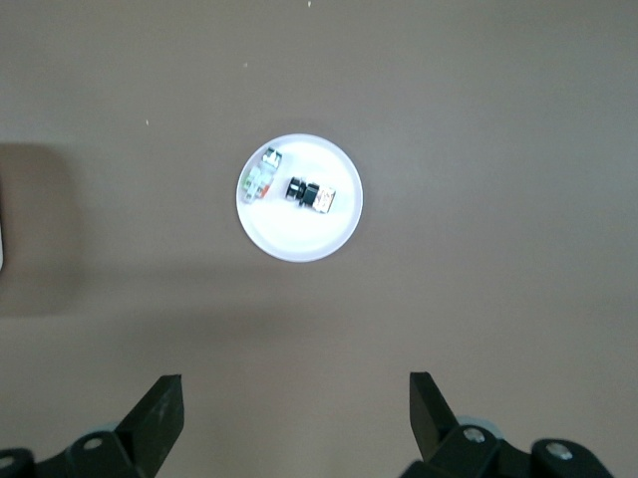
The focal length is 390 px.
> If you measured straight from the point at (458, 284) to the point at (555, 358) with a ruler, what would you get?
roughly 0.207 meters
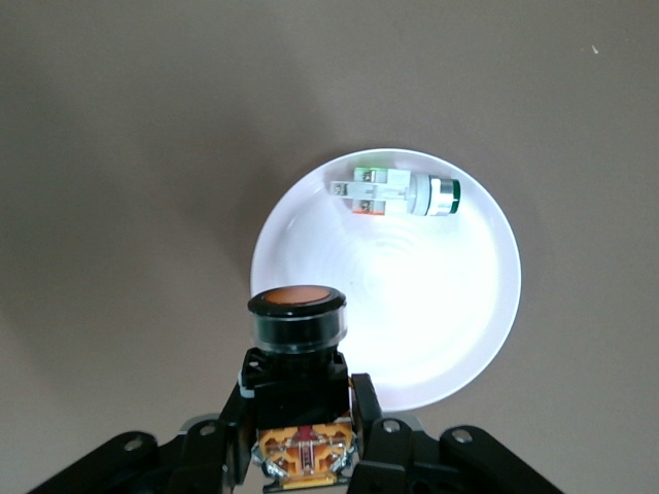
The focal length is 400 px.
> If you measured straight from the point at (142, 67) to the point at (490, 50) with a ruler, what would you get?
roughly 0.240 meters
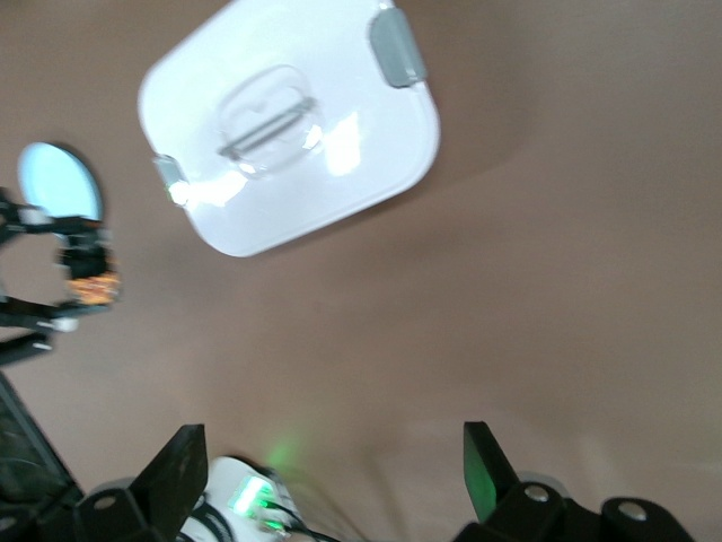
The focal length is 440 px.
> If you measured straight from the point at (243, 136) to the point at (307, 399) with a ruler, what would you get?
roughly 0.502 meters
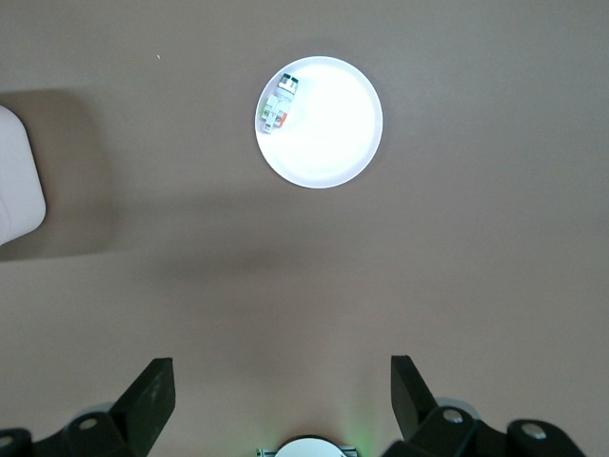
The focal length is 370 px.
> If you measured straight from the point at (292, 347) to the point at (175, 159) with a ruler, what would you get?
roughly 0.367 meters
